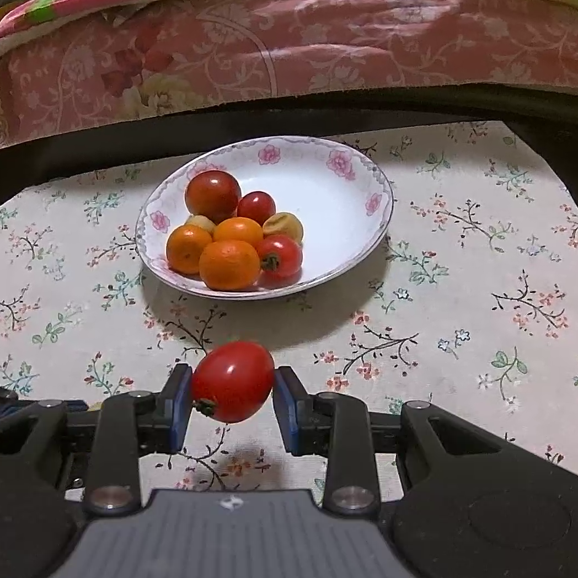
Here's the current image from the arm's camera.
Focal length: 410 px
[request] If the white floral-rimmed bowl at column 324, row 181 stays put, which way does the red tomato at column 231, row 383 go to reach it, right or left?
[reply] right
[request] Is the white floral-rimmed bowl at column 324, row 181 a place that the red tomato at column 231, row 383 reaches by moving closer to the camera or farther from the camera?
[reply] farther
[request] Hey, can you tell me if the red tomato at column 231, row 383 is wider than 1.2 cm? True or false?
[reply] true
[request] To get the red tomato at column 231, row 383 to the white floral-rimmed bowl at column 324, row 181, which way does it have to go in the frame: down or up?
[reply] up
